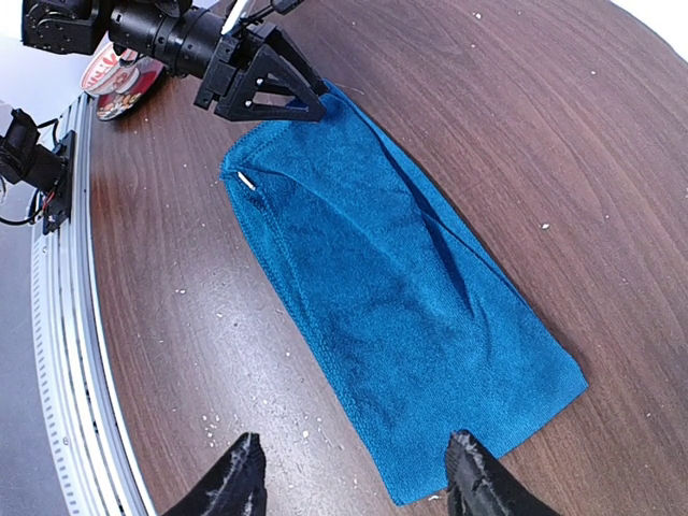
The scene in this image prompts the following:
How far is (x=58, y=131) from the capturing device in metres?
0.527

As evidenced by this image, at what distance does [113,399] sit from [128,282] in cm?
12.5

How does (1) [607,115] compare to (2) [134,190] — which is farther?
(2) [134,190]

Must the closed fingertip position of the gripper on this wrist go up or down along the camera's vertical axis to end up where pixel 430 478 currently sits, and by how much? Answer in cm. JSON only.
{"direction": "down", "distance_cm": 8.5}

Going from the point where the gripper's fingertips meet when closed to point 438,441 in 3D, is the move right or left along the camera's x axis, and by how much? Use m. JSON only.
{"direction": "right", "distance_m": 0.055}

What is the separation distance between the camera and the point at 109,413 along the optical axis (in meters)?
0.296

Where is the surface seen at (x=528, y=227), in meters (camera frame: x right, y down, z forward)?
(0.130, -0.021, 0.244)

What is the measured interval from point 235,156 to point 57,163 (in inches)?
14.32

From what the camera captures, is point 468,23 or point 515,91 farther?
point 468,23

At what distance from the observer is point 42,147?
39.8cm

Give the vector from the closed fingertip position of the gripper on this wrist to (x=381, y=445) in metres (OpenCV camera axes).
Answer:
(0.019, 0.069, 0.123)

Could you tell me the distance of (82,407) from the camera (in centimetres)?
30.7

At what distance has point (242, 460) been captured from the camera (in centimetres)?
7.5

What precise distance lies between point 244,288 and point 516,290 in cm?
21.0

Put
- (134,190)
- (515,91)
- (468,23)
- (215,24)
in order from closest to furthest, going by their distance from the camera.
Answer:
(215,24) < (515,91) < (468,23) < (134,190)

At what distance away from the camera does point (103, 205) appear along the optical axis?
0.392 metres

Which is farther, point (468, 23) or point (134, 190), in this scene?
point (134, 190)

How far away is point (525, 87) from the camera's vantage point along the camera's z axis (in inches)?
10.98

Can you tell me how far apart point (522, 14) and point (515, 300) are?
0.316 metres

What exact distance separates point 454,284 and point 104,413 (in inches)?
14.23

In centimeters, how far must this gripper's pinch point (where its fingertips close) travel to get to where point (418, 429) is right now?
14.1

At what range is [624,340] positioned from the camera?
199 mm

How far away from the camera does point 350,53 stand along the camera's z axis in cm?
34.7

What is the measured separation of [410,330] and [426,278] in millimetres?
36

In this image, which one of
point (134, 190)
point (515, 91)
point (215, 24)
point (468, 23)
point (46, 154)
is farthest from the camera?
point (46, 154)

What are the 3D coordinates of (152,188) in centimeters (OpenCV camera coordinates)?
(-22.4, -7.6, 36.9)

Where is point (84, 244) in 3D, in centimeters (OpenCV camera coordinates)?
(-33.9, -1.4, 38.2)
